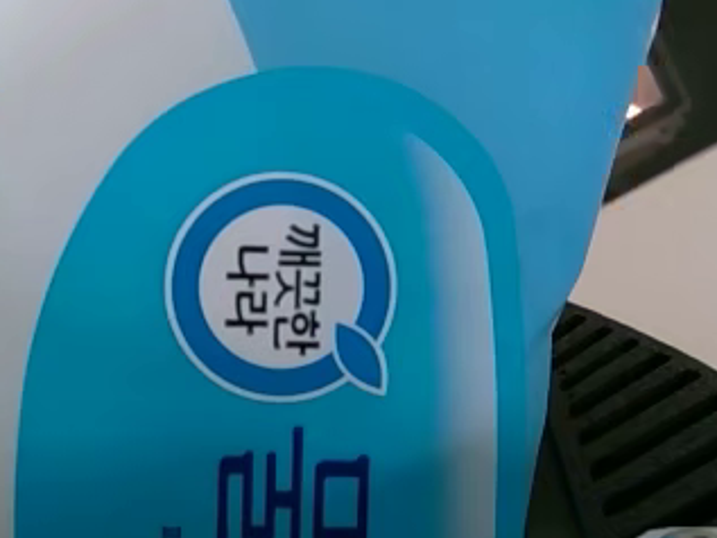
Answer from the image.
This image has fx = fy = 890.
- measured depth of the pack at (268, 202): 80 mm
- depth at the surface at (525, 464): 84 mm
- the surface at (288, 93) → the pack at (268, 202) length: 10 mm
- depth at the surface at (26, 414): 79 mm
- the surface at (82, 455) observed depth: 80 mm
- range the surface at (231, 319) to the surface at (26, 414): 21 mm
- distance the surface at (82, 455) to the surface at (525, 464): 41 mm
